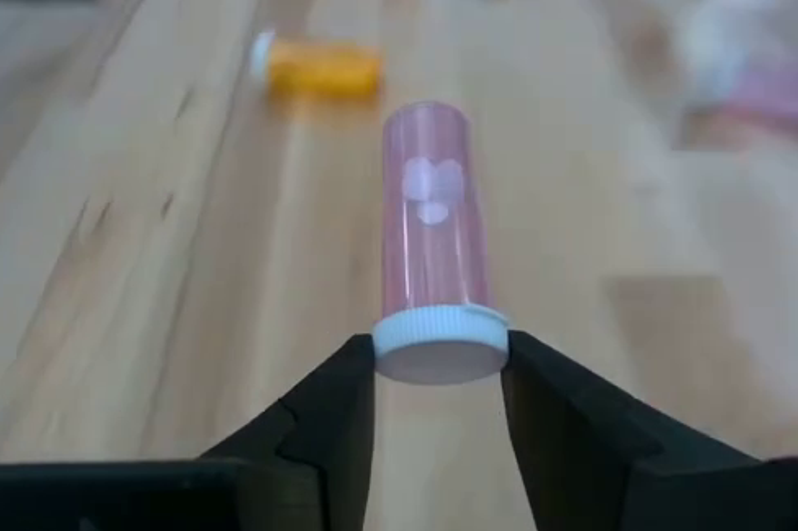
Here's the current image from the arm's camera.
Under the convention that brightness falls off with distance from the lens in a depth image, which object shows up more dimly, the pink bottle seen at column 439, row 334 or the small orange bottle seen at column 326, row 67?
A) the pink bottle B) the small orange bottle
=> B
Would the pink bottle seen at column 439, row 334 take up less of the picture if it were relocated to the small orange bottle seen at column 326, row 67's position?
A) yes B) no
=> A
